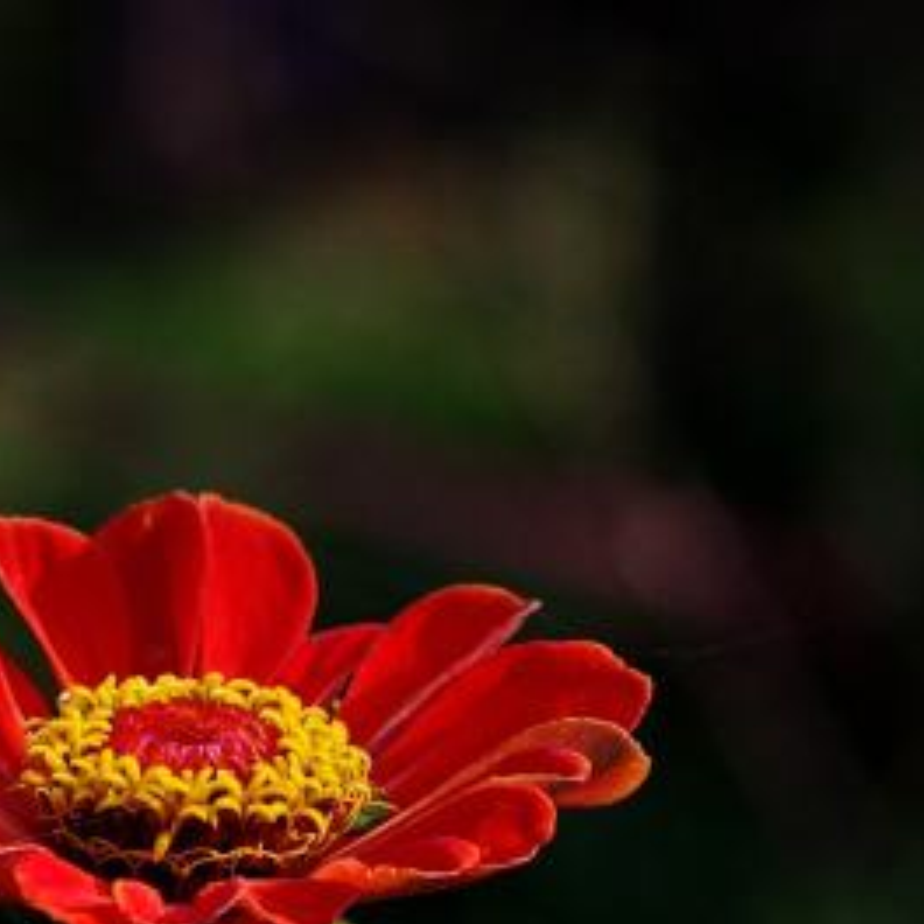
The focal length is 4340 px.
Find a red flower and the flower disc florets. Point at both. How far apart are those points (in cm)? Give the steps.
Red flower: pixel (197, 740), depth ≈ 30.0 cm
Flower disc florets: pixel (194, 775), depth ≈ 29.6 cm
Offset in the image plane ≈ 0.3 cm
Depth offset = 30.0 − 29.6 = 0.4 cm
Straight-line distance = √(offset in the image plane² + depth offset²) = √(0.3² + 0.4²) = 0.5 cm
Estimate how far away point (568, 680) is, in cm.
29.1
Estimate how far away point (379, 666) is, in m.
0.306
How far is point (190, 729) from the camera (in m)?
0.300
